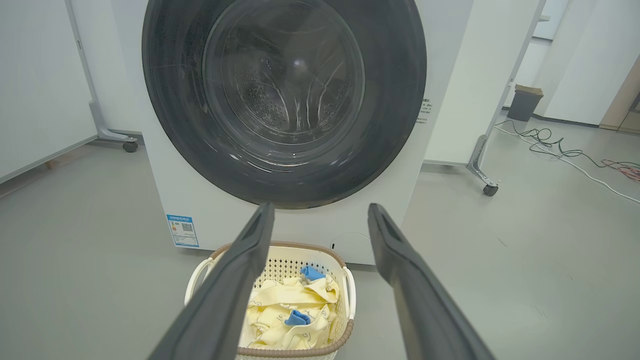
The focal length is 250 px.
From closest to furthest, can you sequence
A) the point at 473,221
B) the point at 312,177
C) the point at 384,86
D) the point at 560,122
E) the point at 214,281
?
the point at 214,281 < the point at 384,86 < the point at 312,177 < the point at 473,221 < the point at 560,122

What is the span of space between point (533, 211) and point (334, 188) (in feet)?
3.462

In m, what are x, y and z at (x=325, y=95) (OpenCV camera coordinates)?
(0.017, -0.157, 0.485)

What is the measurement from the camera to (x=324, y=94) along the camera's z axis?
0.485m

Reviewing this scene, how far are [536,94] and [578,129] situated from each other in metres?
0.555

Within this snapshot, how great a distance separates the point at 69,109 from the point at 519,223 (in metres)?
1.919

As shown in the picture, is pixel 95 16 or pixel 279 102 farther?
pixel 95 16

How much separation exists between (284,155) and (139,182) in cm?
77.3

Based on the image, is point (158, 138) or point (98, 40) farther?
point (98, 40)

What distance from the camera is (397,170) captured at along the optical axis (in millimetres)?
523

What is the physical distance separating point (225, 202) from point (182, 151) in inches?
6.11

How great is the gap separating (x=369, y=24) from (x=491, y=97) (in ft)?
3.295

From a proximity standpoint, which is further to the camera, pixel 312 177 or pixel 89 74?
pixel 89 74

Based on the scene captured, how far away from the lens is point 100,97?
113.0 cm

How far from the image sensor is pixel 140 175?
3.343 ft

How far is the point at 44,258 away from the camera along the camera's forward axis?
627 mm

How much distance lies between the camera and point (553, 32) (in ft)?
8.199

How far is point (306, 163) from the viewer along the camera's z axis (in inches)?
20.46

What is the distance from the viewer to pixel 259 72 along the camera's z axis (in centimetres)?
47.5

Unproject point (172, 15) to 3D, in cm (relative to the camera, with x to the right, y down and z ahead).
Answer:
(-22.8, -25.4, 38.0)

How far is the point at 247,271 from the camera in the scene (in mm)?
83

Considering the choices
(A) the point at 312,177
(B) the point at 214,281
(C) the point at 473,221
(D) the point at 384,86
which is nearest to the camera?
(B) the point at 214,281

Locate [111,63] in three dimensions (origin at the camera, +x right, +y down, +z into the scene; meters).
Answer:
(-0.903, -0.496, 1.054)
